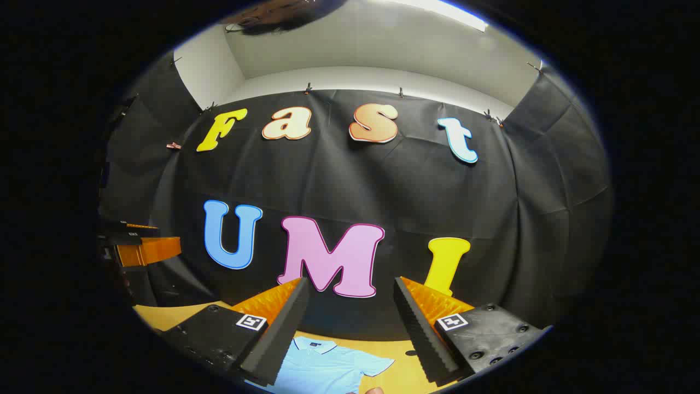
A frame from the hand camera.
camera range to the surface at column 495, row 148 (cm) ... 63.1
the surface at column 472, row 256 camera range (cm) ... 49.8
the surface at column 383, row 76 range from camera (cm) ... 90.0
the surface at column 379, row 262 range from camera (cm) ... 51.5
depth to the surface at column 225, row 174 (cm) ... 57.2
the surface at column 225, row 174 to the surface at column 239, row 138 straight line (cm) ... 19.2
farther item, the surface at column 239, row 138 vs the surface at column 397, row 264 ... surface at column 239, row 138
